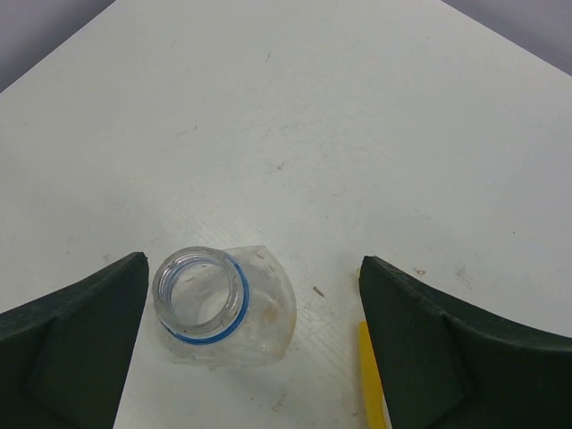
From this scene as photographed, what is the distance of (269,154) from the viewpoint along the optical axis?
0.386m

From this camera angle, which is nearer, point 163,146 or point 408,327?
point 408,327

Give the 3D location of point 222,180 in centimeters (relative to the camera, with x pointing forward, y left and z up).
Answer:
(37.4, 6.2, 3.2)

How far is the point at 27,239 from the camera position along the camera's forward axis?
1.141 ft

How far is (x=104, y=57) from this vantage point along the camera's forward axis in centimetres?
41.6

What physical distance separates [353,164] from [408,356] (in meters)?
0.297

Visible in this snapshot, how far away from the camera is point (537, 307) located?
0.347 meters

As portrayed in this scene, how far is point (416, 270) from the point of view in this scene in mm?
354

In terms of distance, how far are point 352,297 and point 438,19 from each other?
1.085 ft

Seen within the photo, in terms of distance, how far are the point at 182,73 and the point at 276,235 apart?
8.15 inches

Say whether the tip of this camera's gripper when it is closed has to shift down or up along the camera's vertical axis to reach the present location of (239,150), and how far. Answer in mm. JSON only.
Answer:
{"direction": "up", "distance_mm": 82}

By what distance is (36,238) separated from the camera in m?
0.349

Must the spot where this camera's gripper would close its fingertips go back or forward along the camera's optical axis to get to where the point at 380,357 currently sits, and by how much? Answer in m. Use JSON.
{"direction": "back", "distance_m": 0.023}

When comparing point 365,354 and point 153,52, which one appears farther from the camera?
point 153,52

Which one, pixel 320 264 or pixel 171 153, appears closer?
pixel 320 264

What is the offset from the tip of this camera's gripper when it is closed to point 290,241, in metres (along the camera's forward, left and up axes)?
(0.209, -0.017, -0.007)

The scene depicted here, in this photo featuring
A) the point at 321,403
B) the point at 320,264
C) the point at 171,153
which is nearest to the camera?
the point at 321,403

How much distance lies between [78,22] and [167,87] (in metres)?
0.143

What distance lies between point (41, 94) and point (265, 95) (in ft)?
0.792

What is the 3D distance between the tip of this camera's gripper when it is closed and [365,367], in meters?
0.212

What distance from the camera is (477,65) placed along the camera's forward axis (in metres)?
0.427

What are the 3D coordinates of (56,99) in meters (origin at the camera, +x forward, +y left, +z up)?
(0.396, 0.245, 0.123)

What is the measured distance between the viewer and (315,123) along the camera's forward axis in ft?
1.307

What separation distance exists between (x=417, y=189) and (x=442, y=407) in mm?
315

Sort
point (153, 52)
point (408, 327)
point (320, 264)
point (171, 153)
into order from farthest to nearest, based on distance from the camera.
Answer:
1. point (153, 52)
2. point (171, 153)
3. point (320, 264)
4. point (408, 327)

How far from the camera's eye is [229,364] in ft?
1.054

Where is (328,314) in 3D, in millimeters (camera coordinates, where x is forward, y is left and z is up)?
(338, -36, -86)
